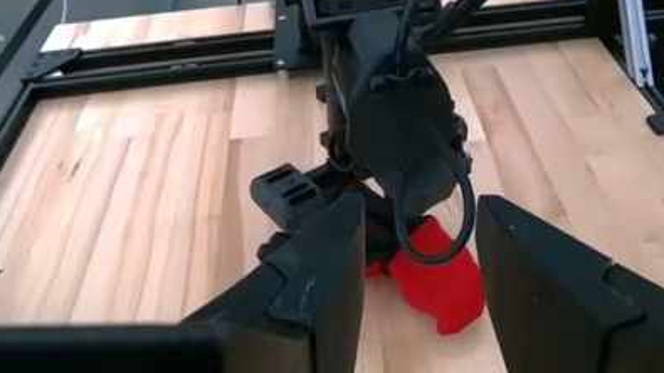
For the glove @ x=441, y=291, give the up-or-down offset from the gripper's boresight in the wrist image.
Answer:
A correction of 0.200 metres down.
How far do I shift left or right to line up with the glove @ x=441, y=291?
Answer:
0.040 metres to the right or so.
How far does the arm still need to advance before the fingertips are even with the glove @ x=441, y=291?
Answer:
0.248 metres forward.
